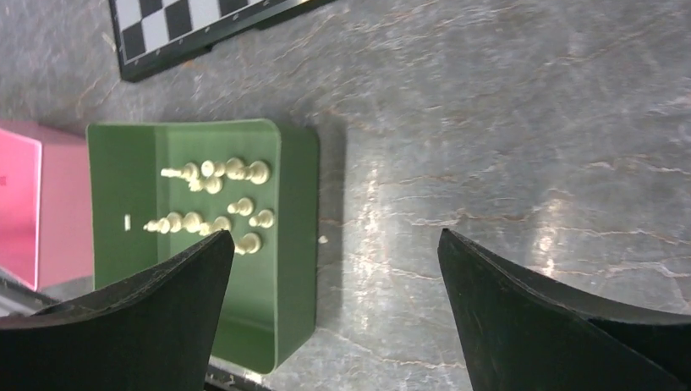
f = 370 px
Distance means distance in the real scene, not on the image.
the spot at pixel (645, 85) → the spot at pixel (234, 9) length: 29 centimeters
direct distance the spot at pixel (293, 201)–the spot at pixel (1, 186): 47 centimeters
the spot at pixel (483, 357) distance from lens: 11 centimeters
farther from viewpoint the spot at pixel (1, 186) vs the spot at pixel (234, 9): the spot at pixel (1, 186)
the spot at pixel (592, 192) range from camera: 22 centimeters
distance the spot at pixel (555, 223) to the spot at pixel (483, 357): 16 centimeters
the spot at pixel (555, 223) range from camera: 23 centimeters
